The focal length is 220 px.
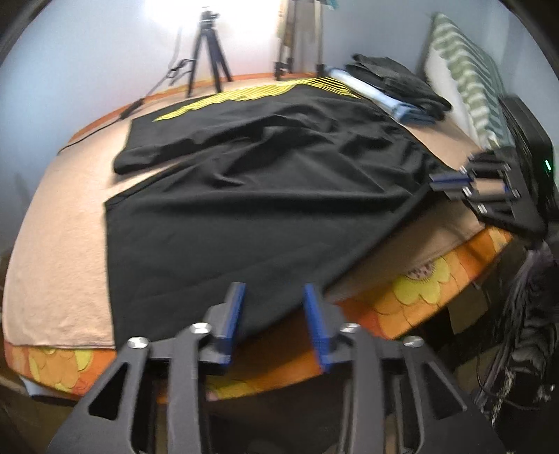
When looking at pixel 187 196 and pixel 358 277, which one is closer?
pixel 358 277

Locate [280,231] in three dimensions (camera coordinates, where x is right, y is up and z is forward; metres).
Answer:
(0.005, 0.001, 0.184)

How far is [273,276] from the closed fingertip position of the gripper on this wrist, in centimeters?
3.1

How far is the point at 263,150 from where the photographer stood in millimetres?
232

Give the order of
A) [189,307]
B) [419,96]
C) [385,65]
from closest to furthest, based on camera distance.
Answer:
[189,307] → [419,96] → [385,65]

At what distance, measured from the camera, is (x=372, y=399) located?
0.136 feet

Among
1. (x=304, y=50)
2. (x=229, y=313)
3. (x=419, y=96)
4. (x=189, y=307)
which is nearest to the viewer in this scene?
(x=229, y=313)

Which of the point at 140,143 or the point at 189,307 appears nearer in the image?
the point at 189,307

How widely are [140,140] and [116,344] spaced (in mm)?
292

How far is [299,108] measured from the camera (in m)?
0.284

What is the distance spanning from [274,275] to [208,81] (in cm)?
54.4

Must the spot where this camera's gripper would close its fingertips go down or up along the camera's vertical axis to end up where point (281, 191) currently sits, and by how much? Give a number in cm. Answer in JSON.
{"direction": "up", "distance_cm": 7.2}

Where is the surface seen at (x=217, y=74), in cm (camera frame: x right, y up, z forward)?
(-11.7, 32.2, 34.3)

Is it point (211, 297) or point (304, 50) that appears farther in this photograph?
point (304, 50)

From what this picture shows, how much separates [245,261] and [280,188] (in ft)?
0.283

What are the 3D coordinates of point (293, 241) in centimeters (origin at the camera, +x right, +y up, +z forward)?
(1.6, -0.8, 17.9)

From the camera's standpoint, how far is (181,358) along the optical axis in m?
0.058

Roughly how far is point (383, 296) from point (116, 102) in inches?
28.45

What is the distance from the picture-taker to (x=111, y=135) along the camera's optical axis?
0.313 metres

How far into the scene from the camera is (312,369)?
0.125 meters

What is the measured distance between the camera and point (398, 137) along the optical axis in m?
0.286

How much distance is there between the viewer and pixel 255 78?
1.487ft

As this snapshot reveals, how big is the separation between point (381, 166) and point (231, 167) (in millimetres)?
182

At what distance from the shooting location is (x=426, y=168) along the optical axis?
0.815 feet

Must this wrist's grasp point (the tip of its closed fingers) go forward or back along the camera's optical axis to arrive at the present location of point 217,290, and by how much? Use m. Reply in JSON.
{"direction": "forward", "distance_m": 0.023}

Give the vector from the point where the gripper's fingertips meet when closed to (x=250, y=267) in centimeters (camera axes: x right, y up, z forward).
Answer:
(-1.8, 0.7, 3.4)

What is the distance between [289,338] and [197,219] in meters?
0.129
